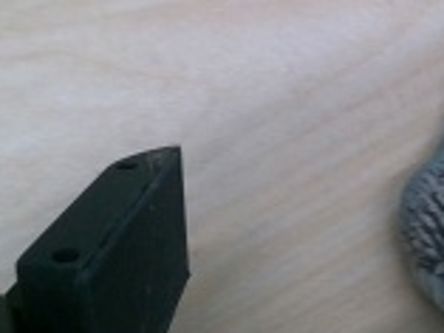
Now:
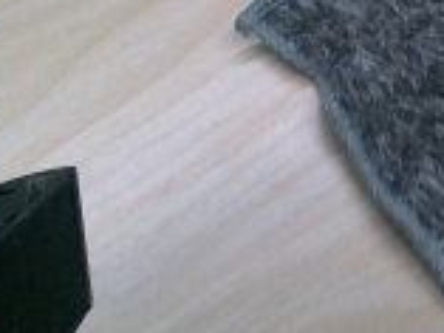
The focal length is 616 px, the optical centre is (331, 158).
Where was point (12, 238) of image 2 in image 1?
on the gripper
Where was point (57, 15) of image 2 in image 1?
out of view
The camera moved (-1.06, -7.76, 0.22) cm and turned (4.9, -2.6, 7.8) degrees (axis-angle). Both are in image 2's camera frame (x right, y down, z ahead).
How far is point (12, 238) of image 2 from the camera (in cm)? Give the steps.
Same point in image 1: it moves with the camera, so can't triangulate
Depth ≈ 7.3 cm
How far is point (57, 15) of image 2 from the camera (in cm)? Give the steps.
Same point in image 1: out of view, so can't triangulate
Depth ≈ 18.4 cm
